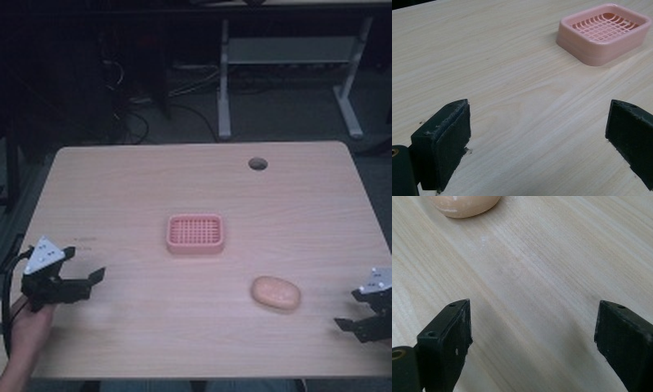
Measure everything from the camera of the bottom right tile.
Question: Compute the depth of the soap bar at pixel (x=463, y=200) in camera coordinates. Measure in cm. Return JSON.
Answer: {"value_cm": 12.2}

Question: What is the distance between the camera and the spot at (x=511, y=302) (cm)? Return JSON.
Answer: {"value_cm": 12.4}

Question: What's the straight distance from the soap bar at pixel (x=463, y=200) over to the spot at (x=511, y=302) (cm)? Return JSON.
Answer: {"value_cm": 7.1}

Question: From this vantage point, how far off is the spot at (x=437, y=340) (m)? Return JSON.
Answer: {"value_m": 0.061}

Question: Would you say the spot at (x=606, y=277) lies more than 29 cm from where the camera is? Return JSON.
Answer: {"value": false}

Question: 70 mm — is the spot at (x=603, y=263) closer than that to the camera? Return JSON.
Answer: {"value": false}

